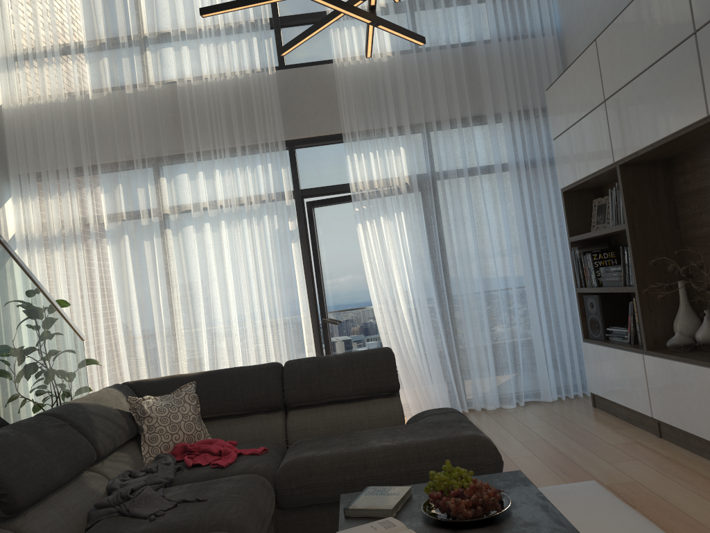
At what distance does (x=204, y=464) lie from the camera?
2.82m

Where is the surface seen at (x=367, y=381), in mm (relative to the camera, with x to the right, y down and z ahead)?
(71, 635, 3402)

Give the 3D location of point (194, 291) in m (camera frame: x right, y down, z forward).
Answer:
(-1.35, 0.21, 5.17)

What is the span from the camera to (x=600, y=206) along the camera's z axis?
468 cm

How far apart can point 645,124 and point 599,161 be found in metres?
0.64

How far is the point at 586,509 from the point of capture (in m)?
2.75

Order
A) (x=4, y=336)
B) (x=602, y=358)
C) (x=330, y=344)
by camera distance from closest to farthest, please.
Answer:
(x=4, y=336), (x=602, y=358), (x=330, y=344)

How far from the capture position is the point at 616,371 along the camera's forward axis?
4.16 metres

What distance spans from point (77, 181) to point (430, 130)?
9.84 feet

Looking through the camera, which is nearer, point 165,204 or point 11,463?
point 11,463

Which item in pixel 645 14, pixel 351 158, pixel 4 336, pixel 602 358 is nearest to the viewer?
pixel 4 336

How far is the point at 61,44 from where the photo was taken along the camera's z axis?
520 centimetres

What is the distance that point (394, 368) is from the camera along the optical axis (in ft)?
11.3

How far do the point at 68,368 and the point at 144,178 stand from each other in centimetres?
227

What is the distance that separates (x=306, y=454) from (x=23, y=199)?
3782 millimetres

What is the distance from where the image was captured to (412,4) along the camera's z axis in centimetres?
524

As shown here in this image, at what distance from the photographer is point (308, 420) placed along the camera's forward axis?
3.33 metres

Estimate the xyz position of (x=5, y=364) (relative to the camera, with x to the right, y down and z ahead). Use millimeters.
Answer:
(-1582, 441, 2786)

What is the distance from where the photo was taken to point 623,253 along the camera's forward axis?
391 centimetres

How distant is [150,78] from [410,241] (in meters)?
2.63

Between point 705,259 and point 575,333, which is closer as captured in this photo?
point 705,259

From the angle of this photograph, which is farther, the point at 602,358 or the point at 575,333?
the point at 575,333

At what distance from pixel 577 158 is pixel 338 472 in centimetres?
289
